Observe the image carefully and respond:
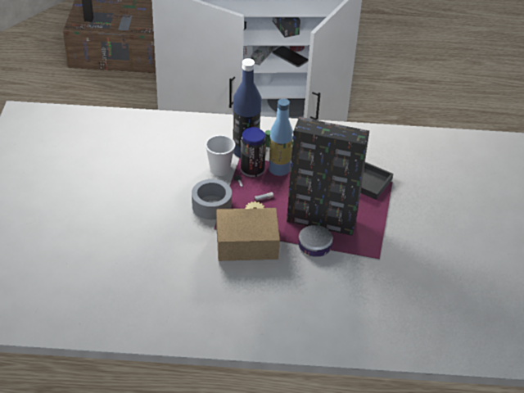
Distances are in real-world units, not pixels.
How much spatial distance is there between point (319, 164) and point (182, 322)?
49.9 centimetres

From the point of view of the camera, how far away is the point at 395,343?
83.53 inches

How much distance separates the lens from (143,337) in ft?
6.92

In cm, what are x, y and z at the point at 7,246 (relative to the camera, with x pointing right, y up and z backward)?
(-63.7, -12.4, -230.1)

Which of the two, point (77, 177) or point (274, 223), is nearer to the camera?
point (274, 223)

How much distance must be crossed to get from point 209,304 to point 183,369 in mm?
990

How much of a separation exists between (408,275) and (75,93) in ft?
7.74

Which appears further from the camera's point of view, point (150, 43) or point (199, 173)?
point (150, 43)

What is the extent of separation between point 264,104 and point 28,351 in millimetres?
2275

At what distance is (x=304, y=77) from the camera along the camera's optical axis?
4.09 m

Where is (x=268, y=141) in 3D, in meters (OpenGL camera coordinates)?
(0.017, 0.156, -2.594)

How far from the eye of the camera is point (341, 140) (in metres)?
2.16

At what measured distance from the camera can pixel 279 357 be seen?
2082 mm

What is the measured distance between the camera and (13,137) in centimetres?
260.5

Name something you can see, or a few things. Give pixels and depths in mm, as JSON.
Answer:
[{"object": "bottle", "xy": [281, 141], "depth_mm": 2436}]

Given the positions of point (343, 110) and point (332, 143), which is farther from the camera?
point (343, 110)

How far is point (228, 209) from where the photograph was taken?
2.32 metres

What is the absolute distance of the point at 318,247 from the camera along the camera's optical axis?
2282mm
